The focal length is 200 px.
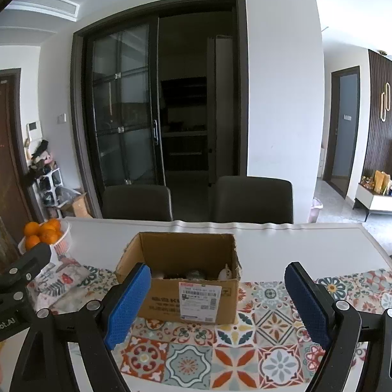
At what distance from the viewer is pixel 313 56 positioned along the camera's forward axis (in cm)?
103.0

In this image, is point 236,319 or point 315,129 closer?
point 236,319

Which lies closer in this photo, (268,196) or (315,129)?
(268,196)

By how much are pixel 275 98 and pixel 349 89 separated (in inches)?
101.18

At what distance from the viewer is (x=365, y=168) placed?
193.3 cm

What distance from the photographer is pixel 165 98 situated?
10.058 ft

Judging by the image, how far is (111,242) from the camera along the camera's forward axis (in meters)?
0.69

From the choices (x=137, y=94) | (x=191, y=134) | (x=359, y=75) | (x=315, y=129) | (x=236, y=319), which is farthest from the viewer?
(x=191, y=134)

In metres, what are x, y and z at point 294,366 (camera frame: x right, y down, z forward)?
(0.183, 0.334, 0.240)

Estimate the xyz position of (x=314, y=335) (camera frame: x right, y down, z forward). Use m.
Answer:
(0.053, 0.064, 0.061)

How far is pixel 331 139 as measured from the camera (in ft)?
9.60

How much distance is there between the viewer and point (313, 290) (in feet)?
0.25

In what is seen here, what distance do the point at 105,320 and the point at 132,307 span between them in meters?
0.02

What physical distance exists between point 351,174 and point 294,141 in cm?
179.8

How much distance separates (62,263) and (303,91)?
1712 mm

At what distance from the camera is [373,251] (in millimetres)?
484

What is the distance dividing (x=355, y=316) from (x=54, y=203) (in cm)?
225.1

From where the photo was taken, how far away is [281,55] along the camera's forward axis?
1.09m

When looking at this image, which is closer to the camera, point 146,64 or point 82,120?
point 146,64

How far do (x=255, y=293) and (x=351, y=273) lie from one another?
0.32 metres

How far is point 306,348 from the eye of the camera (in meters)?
0.27

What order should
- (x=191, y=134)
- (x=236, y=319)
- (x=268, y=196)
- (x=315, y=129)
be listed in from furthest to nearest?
1. (x=191, y=134)
2. (x=315, y=129)
3. (x=268, y=196)
4. (x=236, y=319)

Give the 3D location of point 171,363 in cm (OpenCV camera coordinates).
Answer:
(-6.0, 32.9, 28.7)
